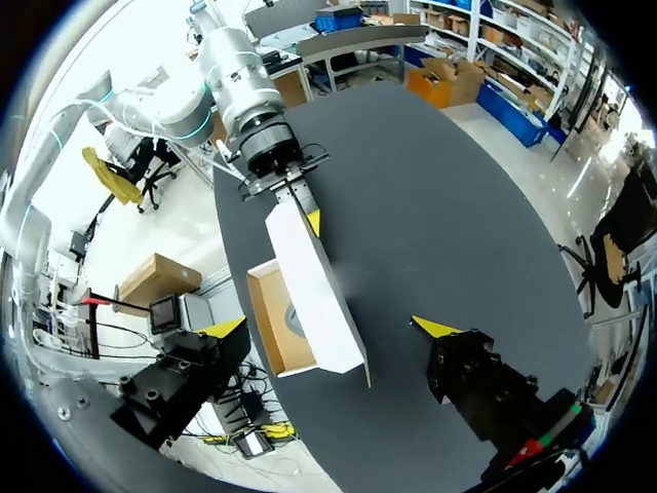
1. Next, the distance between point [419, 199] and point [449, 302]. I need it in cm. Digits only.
21.1
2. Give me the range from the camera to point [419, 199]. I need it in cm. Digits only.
41.0
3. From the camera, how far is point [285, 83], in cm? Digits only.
112.0
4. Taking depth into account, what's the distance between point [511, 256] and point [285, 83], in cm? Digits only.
151.7
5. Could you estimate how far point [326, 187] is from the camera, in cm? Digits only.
45.9
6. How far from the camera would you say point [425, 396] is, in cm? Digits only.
27.8
